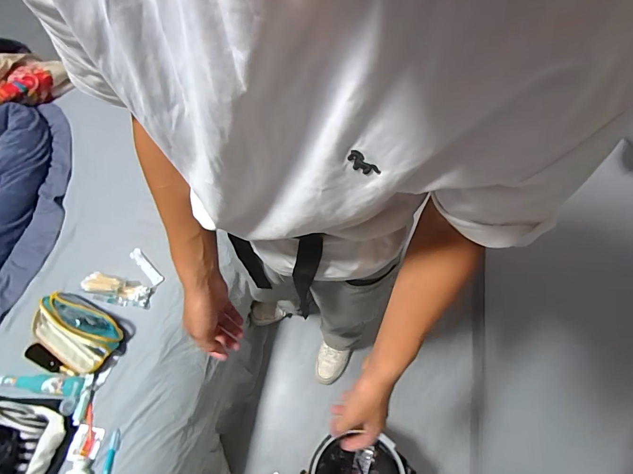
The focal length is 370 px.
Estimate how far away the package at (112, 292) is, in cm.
93.6
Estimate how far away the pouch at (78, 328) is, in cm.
87.8
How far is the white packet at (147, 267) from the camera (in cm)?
98.0
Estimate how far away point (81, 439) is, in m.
0.82
